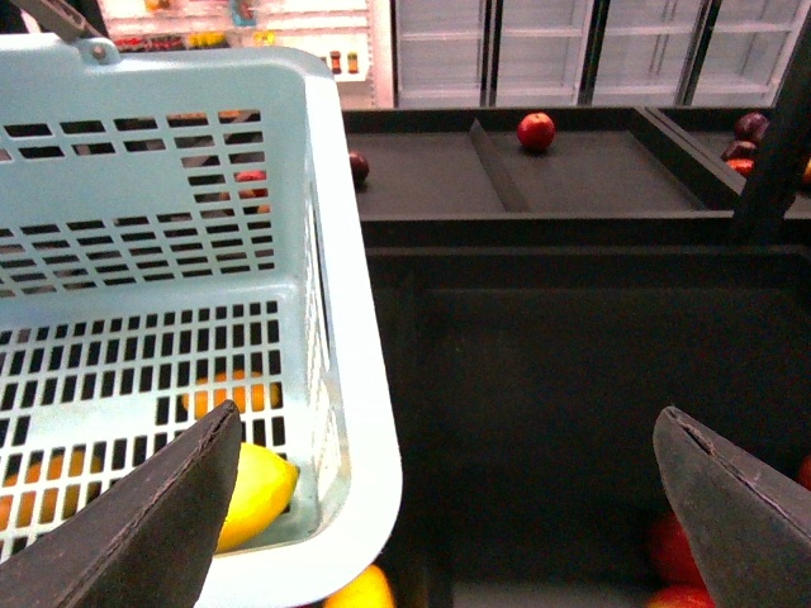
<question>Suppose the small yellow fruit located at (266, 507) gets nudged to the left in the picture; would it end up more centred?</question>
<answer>no</answer>
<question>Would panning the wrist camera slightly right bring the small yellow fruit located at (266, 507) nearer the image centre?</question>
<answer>no</answer>
